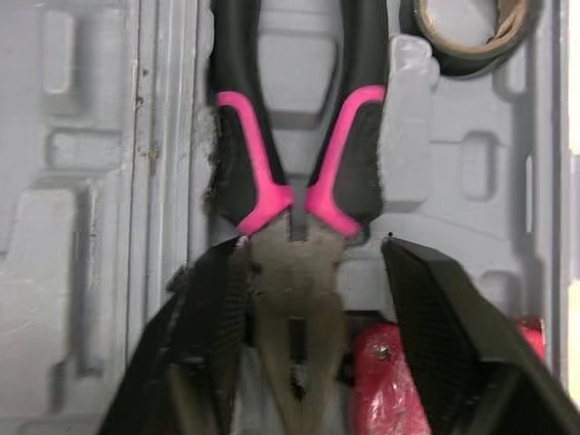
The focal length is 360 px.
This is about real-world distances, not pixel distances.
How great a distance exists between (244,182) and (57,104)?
64 millimetres

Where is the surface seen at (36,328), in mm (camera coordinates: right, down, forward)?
(-70, 31, 97)

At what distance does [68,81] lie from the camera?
0.355 ft

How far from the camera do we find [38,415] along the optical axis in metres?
0.101

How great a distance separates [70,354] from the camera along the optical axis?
0.099 meters

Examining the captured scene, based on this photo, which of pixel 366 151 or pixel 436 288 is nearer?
pixel 436 288

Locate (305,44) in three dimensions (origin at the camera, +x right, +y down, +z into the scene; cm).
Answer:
(0.5, -5.6, 11.4)

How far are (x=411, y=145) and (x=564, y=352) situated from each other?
0.078 metres

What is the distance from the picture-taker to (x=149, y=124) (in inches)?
3.92

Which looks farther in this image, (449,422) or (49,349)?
(49,349)

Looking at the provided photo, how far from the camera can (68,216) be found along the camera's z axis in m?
0.100

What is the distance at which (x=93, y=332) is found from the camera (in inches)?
3.92

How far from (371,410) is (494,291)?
5.6 cm

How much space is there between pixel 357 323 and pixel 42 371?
91 millimetres

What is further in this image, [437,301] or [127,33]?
[127,33]

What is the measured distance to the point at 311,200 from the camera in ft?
0.337

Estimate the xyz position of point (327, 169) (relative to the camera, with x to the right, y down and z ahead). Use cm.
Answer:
(1.0, -1.3, 9.9)

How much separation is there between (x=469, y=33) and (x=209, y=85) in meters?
0.088

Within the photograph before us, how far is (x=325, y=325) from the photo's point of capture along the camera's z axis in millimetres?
106

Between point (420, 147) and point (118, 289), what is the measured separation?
0.099m

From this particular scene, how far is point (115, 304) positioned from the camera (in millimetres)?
97
